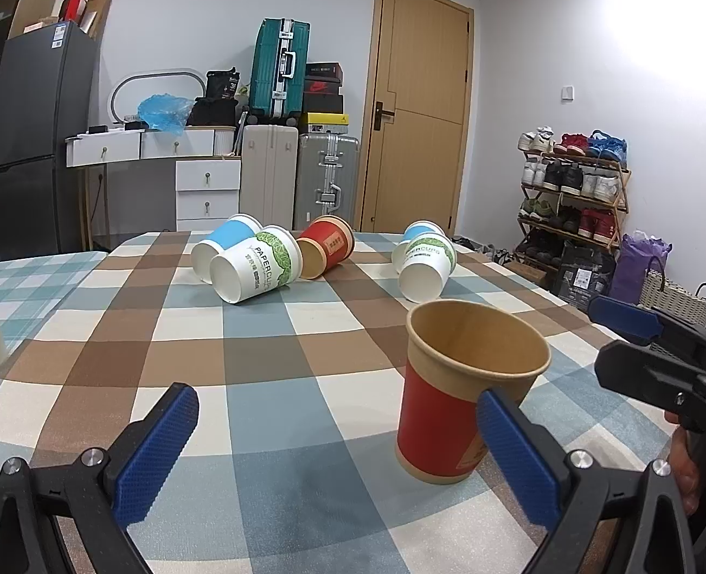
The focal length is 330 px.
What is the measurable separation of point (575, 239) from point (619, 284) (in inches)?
13.99

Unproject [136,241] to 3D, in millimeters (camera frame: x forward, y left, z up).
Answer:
(525, 401, 87)

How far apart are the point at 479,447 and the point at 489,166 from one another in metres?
3.016

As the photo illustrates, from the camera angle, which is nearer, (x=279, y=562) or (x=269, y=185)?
(x=279, y=562)

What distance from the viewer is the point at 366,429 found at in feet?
0.648

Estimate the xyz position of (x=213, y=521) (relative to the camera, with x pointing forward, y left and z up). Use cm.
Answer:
(12.0, 6.5, -11.2)

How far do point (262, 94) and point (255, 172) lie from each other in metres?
0.466

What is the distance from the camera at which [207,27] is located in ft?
5.175

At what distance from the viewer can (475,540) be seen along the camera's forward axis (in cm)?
12.2

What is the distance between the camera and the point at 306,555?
112 mm

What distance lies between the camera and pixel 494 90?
8.174 feet

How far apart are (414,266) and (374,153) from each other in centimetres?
235.9

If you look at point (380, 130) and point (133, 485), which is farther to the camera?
point (380, 130)

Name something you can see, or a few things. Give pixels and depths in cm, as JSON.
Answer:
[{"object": "red paper cup", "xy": [459, 383], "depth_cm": 12.6}, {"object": "checked tablecloth", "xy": [264, 470], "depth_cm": 15.7}]

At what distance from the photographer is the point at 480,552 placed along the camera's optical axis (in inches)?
4.54

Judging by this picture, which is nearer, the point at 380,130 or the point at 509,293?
the point at 509,293

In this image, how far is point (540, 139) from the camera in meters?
1.798

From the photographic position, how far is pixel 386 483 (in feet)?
0.521
